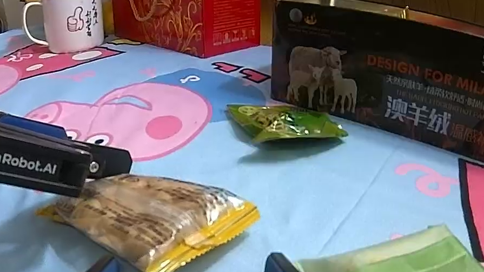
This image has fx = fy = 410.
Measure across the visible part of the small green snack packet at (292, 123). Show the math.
Real span ≈ 7.2 cm
Edges: (234, 123), (338, 123)
Span in pixels = 338 - 234 = 104 px
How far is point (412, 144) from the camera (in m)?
0.254
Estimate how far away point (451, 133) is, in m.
0.240
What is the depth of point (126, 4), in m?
0.543
